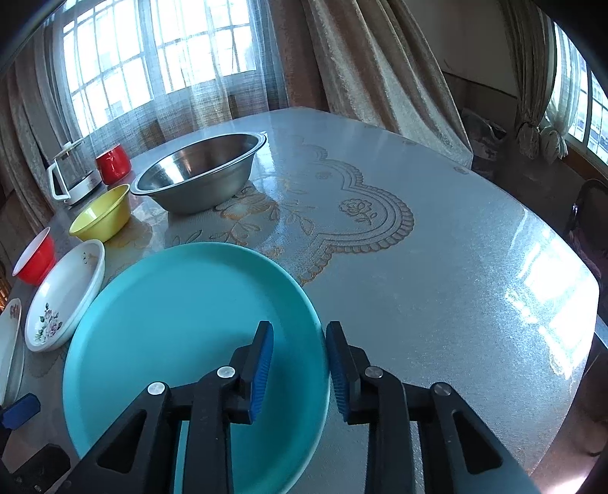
(1) More than 6.4 cm between the camera and the spot at pixel x=286, y=332? True or false?
Solution: true
(2) Is it the case that the spot at pixel x=239, y=388 lies farther from the camera than the spot at pixel x=499, y=277? True or false?
Solution: false
(3) What's the spatial distance between the spot at pixel x=479, y=350 and the spot at pixel x=237, y=326, in centimeters?
Solution: ~15.6 cm
(4) Hey, which is nearer the camera, the spot at pixel x=474, y=365 or the spot at pixel x=184, y=300?
Solution: The nearer one is the spot at pixel x=474, y=365.
(5) Compute the norm of the vector from the spot at pixel x=286, y=332 to the spot at pixel x=184, y=300. (Unit: centimeters)
Solution: Around 8.1 cm, point to point.
(6) what depth is the spot at pixel x=237, y=326 at
(Unit: centimeters)
Solution: It's 13.7 cm away.
